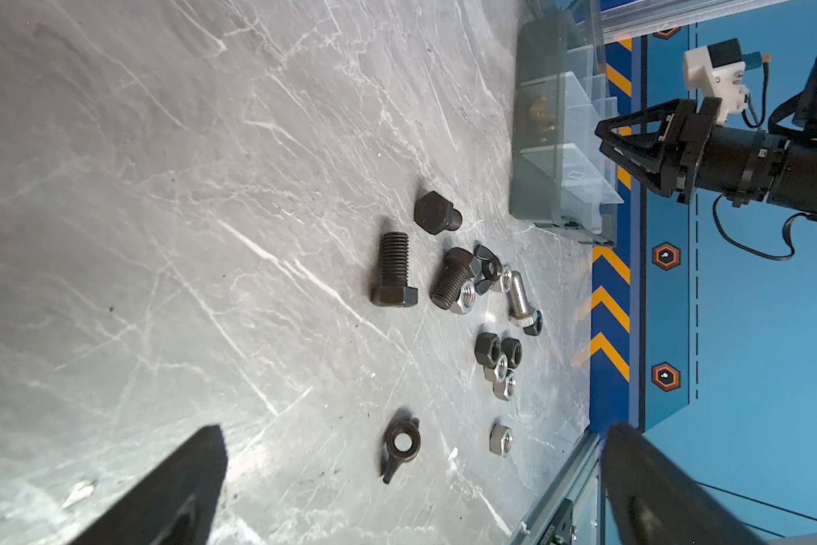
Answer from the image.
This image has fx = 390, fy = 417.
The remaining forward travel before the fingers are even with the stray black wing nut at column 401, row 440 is 10.6 centimetres.
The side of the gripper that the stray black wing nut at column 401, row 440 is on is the left.
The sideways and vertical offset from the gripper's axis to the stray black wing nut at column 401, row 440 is 1.0 centimetres left and 14.4 centimetres down.
